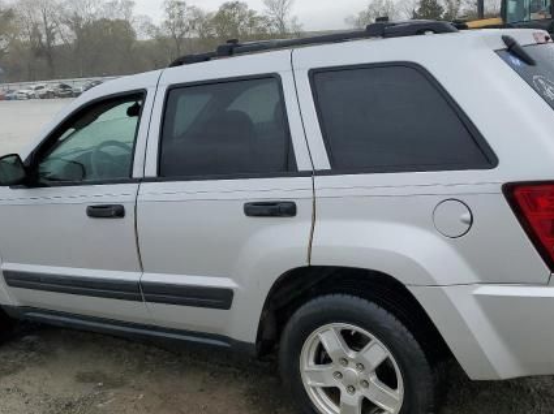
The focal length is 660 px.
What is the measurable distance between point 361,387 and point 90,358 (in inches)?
82.4

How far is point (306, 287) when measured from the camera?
3.00 m

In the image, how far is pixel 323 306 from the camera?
2.86m

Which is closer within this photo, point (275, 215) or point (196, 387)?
point (275, 215)

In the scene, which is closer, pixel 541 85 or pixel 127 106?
pixel 541 85

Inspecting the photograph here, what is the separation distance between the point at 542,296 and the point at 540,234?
226 mm

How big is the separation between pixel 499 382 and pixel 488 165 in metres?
1.52

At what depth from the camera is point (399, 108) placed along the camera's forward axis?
2738 mm

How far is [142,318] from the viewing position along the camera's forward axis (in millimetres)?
3550

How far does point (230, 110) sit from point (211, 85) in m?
0.18

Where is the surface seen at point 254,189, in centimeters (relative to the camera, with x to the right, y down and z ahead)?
(-10, -8, 298)

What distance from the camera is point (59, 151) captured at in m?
3.87

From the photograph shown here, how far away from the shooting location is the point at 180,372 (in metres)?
3.94

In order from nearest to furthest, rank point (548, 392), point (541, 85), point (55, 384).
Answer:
point (541, 85) < point (548, 392) < point (55, 384)

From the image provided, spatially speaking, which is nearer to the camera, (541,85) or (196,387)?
(541,85)

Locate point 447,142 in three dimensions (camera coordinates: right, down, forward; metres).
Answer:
(0.67, -0.25, 2.59)

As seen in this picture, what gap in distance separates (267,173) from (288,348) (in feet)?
2.63

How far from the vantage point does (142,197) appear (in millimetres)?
3346

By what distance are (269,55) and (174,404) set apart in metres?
1.90

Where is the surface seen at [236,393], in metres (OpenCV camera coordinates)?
(-0.22, 1.03, 3.63)

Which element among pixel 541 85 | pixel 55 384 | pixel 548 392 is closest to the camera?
pixel 541 85

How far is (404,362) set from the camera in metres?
2.71

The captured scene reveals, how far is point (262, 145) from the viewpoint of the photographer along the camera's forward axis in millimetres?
3063
